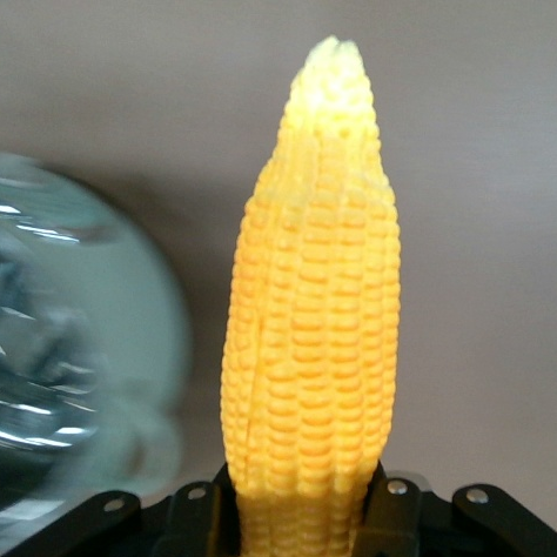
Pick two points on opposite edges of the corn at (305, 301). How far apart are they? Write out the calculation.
Real size ≈ 4.2 cm
Edge pixels: (231, 297), (399, 307)
Apparent size = √((399 − 231)² + (307 − 297)²) = 168 px
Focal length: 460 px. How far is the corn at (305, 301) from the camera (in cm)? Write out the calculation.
Depth = focal length × real size / apparent size = 460 × 4.2 / 168 = 11.5 cm
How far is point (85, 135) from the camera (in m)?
0.363
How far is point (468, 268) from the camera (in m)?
0.361
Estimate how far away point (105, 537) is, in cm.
9.9
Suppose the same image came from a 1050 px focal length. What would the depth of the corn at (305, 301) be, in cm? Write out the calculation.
Depth = focal length × real size / apparent size = 1050 × 4.2 / 168 = 26.2 cm
